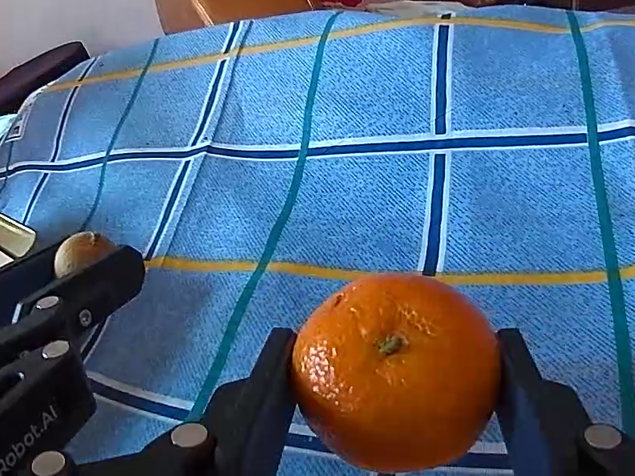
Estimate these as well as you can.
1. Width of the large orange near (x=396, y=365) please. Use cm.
About 4.3 centimeters
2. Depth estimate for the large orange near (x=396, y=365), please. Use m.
About 0.092 meters
